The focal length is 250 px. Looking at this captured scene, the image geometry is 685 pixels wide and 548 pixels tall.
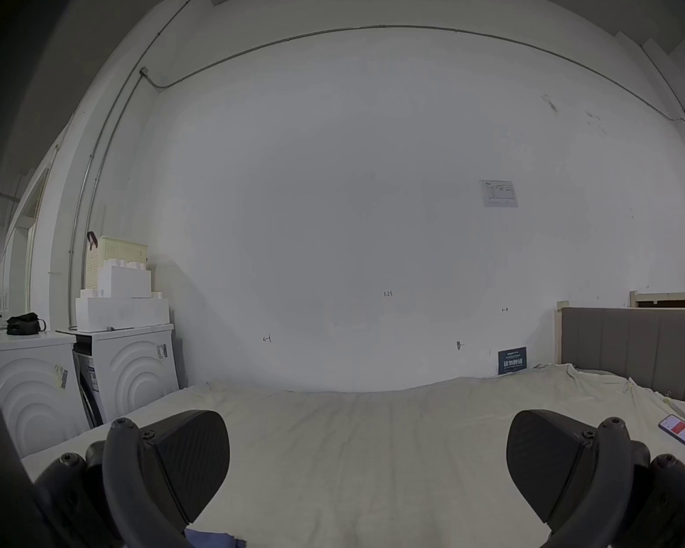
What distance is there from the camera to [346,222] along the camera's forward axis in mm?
1266

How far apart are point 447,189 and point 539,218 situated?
58.3cm

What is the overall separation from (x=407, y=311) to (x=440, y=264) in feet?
0.948

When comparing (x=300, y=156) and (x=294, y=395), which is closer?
(x=294, y=395)

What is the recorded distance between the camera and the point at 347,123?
133.2 cm

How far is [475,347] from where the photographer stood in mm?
1096

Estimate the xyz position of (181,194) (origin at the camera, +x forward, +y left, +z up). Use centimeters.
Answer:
(147.6, 112.8, 55.6)

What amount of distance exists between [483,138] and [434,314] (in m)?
1.095

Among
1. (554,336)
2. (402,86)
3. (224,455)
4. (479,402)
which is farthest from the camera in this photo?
(402,86)

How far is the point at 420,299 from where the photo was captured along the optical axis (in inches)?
46.02

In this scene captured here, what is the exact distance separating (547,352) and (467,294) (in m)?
0.608

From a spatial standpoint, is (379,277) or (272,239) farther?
(272,239)

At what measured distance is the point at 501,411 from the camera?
2.125ft

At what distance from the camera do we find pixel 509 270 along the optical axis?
111.2 centimetres

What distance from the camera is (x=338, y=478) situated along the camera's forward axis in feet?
1.501

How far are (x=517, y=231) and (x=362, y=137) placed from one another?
1.020 metres

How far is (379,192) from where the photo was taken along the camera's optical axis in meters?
1.257

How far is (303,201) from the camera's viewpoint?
131.5 cm

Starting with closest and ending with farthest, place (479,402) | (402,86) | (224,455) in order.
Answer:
(224,455)
(479,402)
(402,86)

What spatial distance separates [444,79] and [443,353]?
1.759 meters

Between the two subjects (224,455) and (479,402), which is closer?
(224,455)

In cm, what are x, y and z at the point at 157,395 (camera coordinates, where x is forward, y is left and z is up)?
(99.5, 100.2, -61.8)

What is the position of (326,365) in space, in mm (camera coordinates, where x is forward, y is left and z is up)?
(1196, 86, -454)
